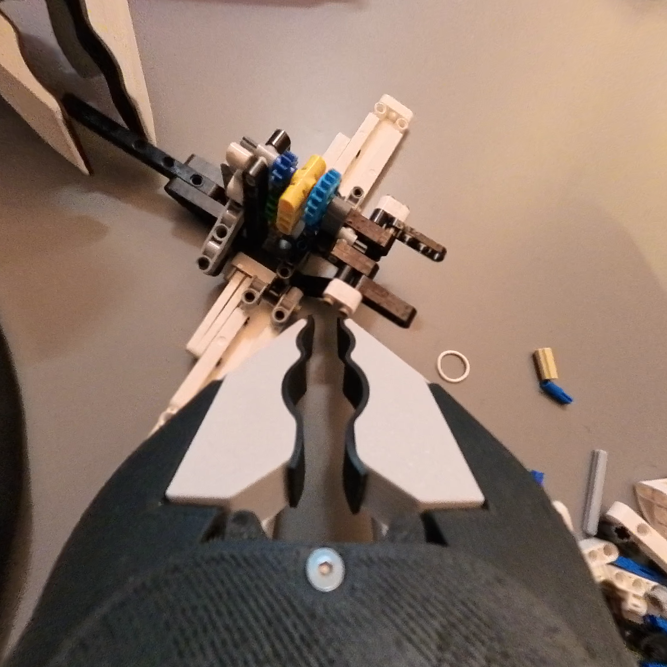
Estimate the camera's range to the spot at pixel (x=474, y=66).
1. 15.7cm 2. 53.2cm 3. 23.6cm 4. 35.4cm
3
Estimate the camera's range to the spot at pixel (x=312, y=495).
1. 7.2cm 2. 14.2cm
2
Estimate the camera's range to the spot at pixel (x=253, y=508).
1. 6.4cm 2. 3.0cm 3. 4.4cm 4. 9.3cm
1
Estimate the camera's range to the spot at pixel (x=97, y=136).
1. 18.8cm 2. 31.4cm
1
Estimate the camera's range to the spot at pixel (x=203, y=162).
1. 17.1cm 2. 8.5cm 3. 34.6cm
1
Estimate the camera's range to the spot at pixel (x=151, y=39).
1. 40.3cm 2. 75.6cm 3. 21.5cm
3
